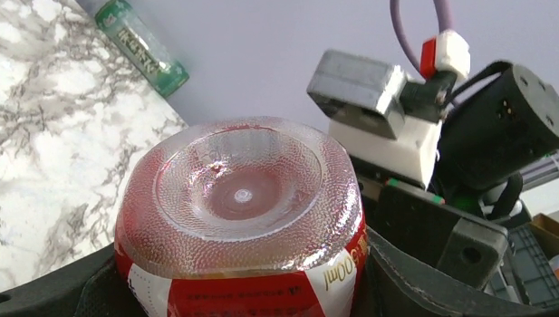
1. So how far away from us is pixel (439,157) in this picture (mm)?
Along the camera's viewing axis, pixel (439,157) is 251 mm out.
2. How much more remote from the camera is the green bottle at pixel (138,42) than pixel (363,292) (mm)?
Seen from the camera, the green bottle at pixel (138,42) lies further off than pixel (363,292) by about 557 mm.
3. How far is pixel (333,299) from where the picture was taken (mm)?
Pixel (333,299) appears at a camera distance of 96 mm.
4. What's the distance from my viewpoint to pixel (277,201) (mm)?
Seen from the camera, pixel (277,201) lies at a depth of 105 mm.
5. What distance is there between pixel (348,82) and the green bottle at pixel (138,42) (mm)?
A straight line from pixel (348,82) to the green bottle at pixel (138,42) would be 575 mm long.
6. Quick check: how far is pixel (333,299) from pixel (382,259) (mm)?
The vector from pixel (333,299) to pixel (382,259) has a length of 16 mm.
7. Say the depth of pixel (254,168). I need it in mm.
From the lens, pixel (254,168) is about 116 mm away.
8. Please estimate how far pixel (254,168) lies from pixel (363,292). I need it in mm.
The distance separating pixel (254,168) and pixel (363,292) is roughly 46 mm.
